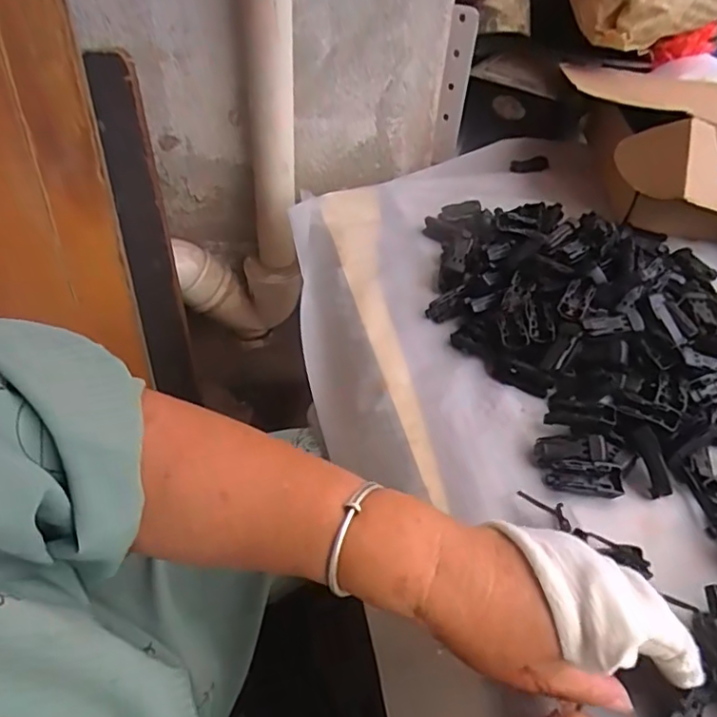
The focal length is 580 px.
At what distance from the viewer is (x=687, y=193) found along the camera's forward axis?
537 millimetres

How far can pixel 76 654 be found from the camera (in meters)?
0.215

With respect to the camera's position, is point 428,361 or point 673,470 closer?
point 673,470

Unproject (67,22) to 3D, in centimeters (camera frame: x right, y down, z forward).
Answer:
(-26.9, -31.0, 53.6)

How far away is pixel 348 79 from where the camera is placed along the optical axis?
660mm

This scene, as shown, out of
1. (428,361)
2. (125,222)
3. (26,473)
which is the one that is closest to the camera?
(26,473)

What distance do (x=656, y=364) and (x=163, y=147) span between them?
1.913 ft

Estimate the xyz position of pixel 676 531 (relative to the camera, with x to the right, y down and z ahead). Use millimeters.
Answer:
(211, 114, 385)

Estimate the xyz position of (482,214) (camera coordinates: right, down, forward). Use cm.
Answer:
(12.6, -14.6, 59.1)

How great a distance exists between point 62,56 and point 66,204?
152mm

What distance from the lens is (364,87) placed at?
2.217ft

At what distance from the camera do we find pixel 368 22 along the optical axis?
2.036ft

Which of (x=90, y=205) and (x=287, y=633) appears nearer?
(x=287, y=633)

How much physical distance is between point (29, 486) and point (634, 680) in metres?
0.316

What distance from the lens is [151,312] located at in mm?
772

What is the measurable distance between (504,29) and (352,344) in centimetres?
48.4

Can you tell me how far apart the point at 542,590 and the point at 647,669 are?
10.8 centimetres

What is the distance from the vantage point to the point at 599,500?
39.8 cm

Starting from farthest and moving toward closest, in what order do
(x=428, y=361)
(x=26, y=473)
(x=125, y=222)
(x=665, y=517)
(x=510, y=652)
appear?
(x=125, y=222) > (x=428, y=361) > (x=665, y=517) > (x=510, y=652) > (x=26, y=473)

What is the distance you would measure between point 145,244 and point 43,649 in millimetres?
582

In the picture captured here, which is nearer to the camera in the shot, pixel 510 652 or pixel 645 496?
pixel 510 652

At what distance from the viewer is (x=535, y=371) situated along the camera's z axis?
458 mm

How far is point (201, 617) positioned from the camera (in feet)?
1.474
